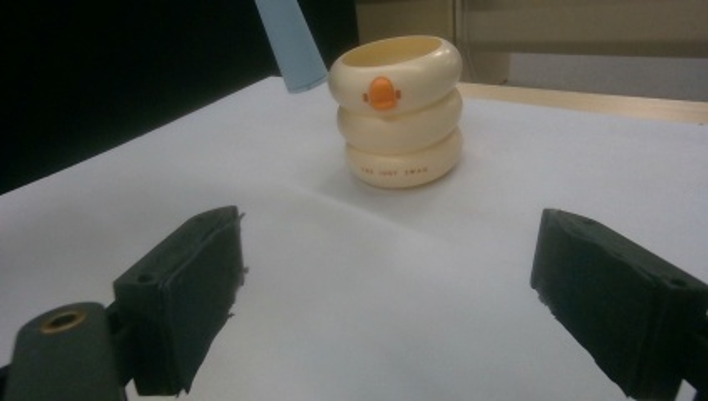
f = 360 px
Of pixel (186, 42) and the blue handle located at (291, 45), the one with the larger depth is pixel (186, 42).
The distance separating the blue handle located at (291, 45) and pixel (506, 72) is roughly 82.6 inches.
In terms of distance to the camera, between pixel (306, 380) and pixel (304, 45) the larger belongs to pixel (304, 45).
Checking pixel (351, 284) against pixel (653, 72), the farther from the camera turns out to be pixel (653, 72).
The distance from the camera to pixel (156, 286) is 2.4 inches.
The range from the camera to pixel (506, 72) is 79.9 inches.
distance from pixel (351, 284) to pixel (304, 45) is roughly 6.3 inches
